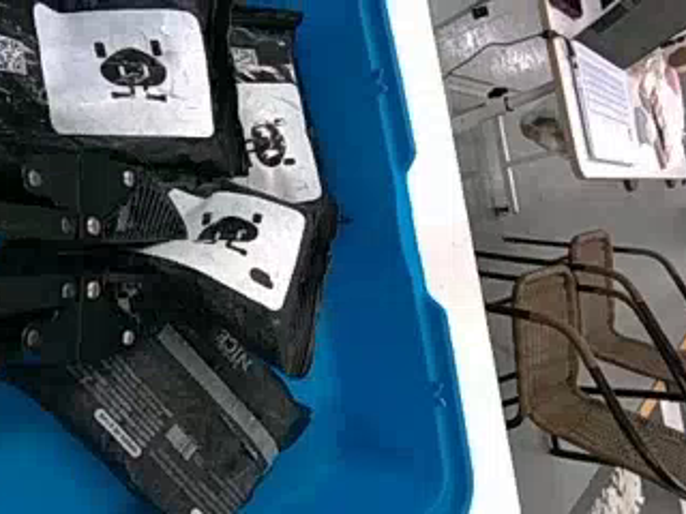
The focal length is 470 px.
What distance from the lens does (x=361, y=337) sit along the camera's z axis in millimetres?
288

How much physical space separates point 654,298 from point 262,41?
464.3 cm

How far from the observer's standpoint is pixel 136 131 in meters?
0.189

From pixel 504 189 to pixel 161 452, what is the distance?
7.326 feet

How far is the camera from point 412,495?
0.258 meters

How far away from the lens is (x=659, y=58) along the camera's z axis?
1.497m

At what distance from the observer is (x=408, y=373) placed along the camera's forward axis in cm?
27.0

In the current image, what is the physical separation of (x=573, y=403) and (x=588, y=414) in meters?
0.059

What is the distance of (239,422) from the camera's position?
21.3 centimetres

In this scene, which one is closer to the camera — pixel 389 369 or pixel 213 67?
pixel 213 67

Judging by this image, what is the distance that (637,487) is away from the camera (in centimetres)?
285.3

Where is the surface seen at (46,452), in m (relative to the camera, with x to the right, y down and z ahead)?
(-0.122, 0.080, 0.186)

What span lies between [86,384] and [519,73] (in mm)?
2783

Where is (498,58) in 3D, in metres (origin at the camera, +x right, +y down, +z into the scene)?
(0.785, -1.007, 2.364)

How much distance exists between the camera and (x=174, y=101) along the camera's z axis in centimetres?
19.5

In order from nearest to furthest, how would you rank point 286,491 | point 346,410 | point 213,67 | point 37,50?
point 37,50 → point 213,67 → point 286,491 → point 346,410

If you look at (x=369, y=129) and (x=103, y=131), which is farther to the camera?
(x=369, y=129)

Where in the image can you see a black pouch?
(271,251)
